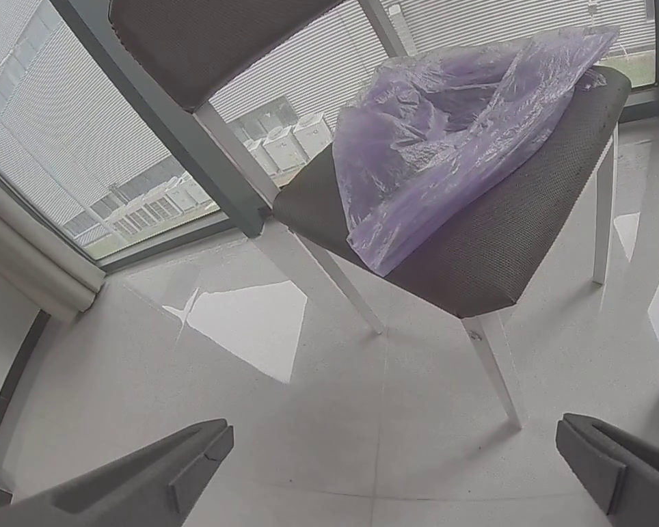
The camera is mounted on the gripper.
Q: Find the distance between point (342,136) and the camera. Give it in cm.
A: Approx. 37.3 cm
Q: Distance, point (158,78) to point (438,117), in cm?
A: Approx. 33.8 cm
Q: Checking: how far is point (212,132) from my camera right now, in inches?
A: Approx. 18.1 in
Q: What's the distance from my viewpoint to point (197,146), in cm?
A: Approx. 112.4 cm
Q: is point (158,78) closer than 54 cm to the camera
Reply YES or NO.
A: YES
